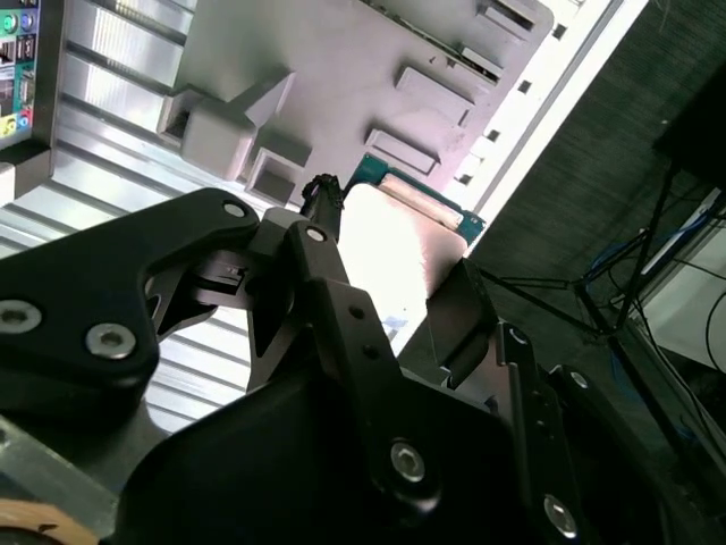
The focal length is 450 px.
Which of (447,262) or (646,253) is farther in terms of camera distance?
(646,253)

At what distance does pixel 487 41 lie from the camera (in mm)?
302

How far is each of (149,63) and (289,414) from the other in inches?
13.47

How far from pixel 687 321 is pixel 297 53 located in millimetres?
1418

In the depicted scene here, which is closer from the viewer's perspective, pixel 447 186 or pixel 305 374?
pixel 305 374

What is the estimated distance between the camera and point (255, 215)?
106mm

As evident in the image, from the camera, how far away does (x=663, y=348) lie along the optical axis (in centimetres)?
136.1

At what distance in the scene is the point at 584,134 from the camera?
1141 millimetres

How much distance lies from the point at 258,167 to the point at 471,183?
0.168 meters

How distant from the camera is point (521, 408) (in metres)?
0.086

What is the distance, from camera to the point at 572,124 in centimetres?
112.8

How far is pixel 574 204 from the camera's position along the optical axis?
1247mm

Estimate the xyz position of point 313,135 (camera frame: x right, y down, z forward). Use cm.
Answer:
(-3.6, -10.1, 34.2)

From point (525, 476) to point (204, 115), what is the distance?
0.626ft

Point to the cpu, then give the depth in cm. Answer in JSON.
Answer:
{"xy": [398, 239], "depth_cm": 14.3}

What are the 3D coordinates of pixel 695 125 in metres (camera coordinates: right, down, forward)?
(0.828, -0.355, 1.099)

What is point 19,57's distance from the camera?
0.968ft
